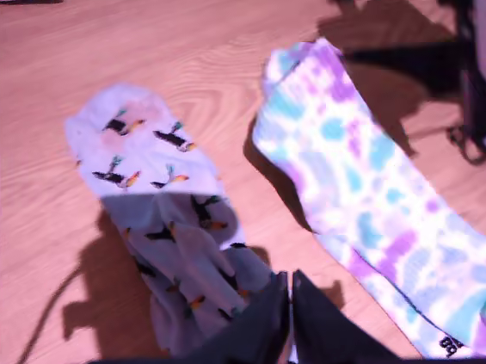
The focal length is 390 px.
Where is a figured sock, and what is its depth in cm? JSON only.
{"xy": [444, 281], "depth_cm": 28.3}
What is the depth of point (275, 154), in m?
0.26
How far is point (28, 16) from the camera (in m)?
0.32
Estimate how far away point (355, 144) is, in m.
0.28
